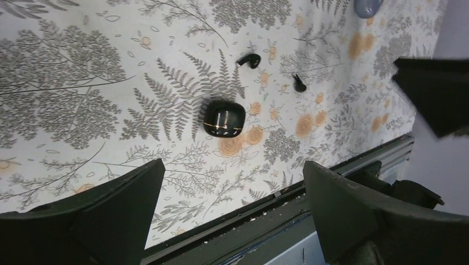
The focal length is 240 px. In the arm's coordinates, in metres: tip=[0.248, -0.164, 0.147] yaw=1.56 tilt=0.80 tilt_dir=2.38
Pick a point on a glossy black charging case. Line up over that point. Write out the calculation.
Glossy black charging case: pixel (225, 113)
Where the gripper would land: (160, 118)
Gap right in the image ≈ 0.068 m
Gap up in the image ≈ 0.001 m
Image right, in the arm's axes = (cos(yaw), sin(yaw)) = (cos(1.56), sin(1.56)) = (0.011, 1.000)
Image up, in the arm's axes = (-sin(yaw), cos(yaw)) = (-1.000, 0.011)
Move = gap right * image right + gap up * image up = 0.068 * (0.011, 1.000) + 0.001 * (-1.000, 0.011) = (0.000, 0.068) m
New position = tip + move = (0.248, -0.164) + (0.000, 0.068) = (0.248, -0.096) m
Length of the move = sqrt(0.000^2 + 0.068^2) = 0.068 m
Lined up before moving (within 0.02 m)? 0.068 >= 0.02, so no
